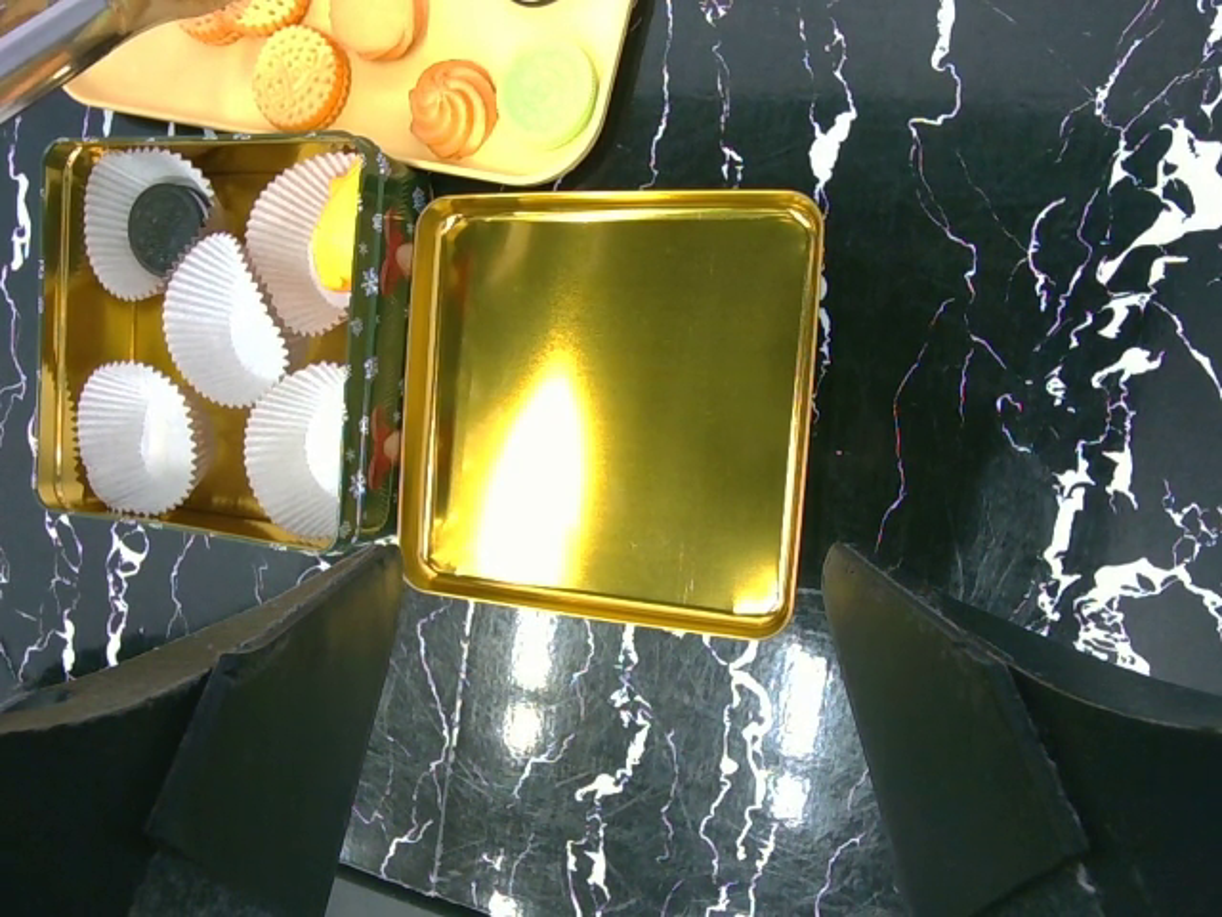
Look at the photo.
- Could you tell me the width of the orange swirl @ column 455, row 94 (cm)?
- ~3.7 centimeters.
